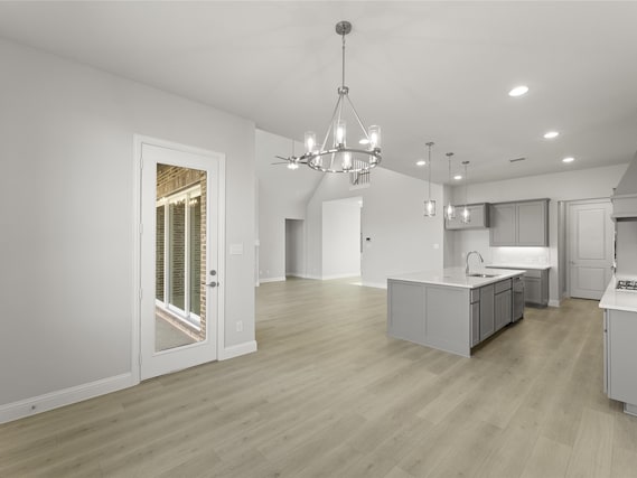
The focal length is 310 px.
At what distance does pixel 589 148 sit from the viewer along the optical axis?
488 cm

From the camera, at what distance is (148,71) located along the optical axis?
111 inches

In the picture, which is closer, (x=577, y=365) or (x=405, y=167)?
(x=577, y=365)

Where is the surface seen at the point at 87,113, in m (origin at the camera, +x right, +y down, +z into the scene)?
(-2.03, -1.10, 2.79)

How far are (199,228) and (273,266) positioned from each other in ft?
23.8

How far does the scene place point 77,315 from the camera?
8.88 feet

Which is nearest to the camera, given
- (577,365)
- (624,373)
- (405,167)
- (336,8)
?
(336,8)

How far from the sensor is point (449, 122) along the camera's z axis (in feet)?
12.7

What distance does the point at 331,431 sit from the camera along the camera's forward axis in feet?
7.55

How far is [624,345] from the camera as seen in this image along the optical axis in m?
2.50

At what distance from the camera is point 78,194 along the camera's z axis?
8.92ft

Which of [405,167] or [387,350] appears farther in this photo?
[405,167]

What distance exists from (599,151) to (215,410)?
6.62 m

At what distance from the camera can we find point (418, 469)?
191 cm

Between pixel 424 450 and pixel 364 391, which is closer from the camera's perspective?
pixel 424 450

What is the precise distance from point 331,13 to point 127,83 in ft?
6.96

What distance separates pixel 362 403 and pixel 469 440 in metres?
0.85

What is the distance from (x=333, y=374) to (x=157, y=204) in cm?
251

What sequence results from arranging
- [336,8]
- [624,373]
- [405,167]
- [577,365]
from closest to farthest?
1. [336,8]
2. [624,373]
3. [577,365]
4. [405,167]

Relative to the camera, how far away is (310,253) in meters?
11.6

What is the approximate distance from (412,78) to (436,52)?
419 millimetres

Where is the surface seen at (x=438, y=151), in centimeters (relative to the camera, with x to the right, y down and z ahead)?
(195, -142, 507)

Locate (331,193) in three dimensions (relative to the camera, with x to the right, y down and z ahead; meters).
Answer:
(0.48, -1.60, 10.89)
